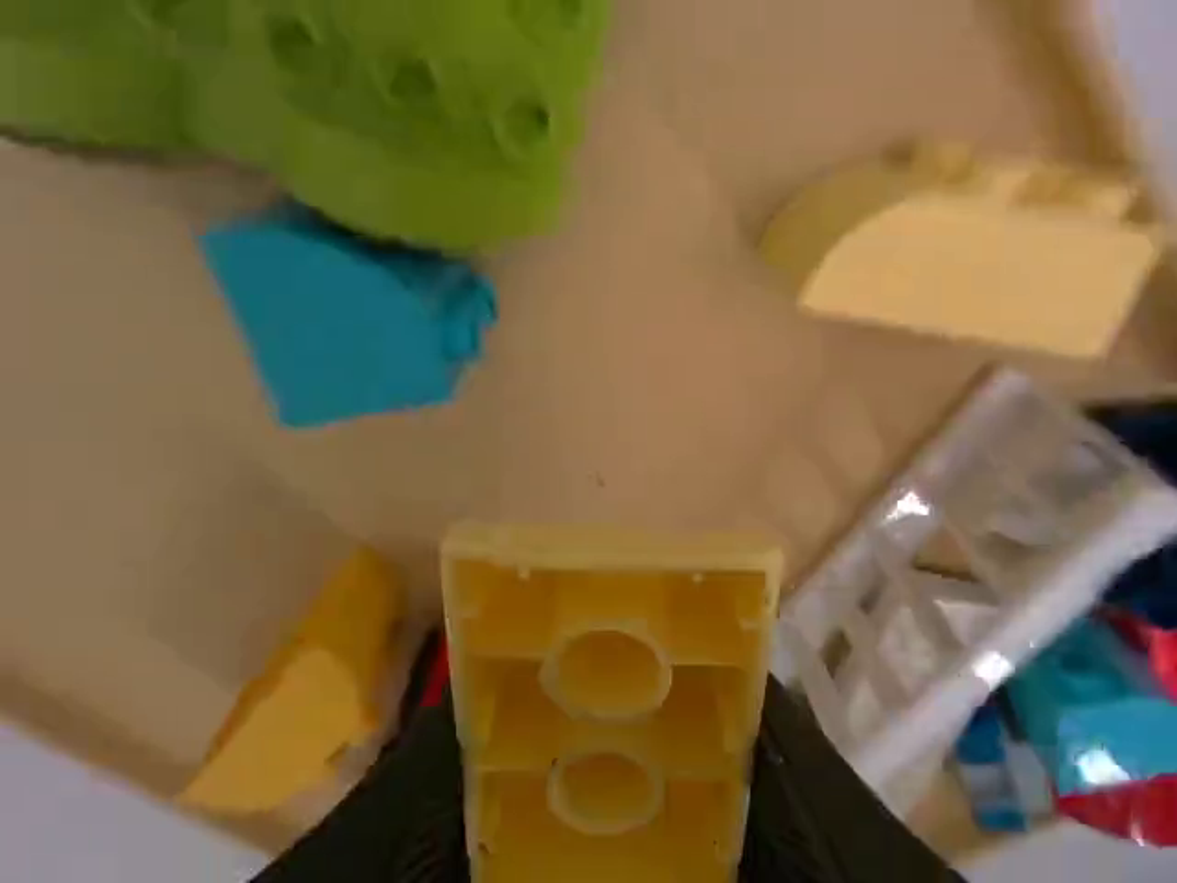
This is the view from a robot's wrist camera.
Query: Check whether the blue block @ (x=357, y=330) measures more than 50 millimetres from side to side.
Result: No
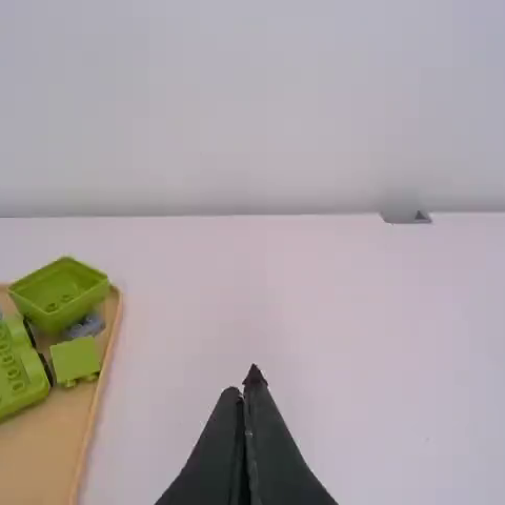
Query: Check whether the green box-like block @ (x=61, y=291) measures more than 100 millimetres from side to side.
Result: No
